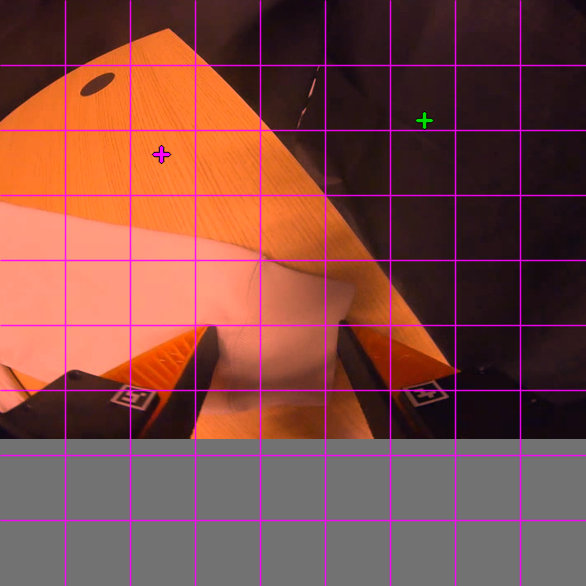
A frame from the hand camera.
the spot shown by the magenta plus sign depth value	8 in
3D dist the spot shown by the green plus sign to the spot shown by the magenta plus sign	16 in
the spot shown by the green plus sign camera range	15 in
